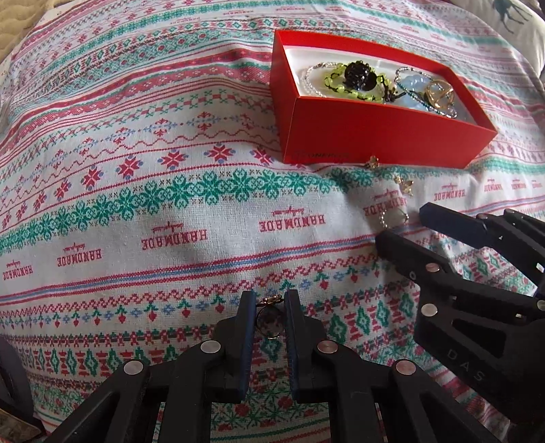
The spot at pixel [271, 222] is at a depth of 14.6 centimetres.
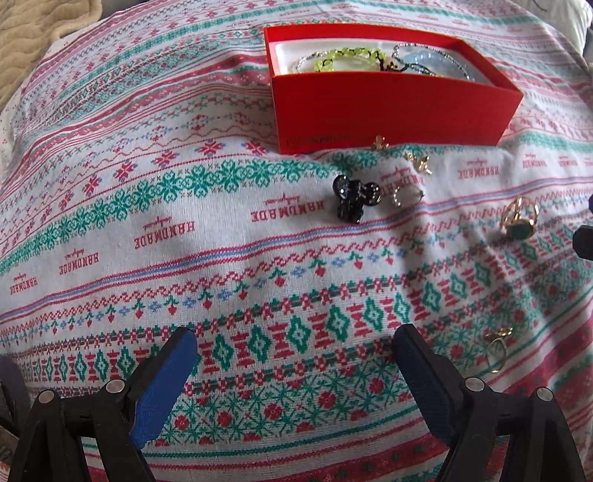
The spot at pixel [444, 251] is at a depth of 13.4 centimetres.
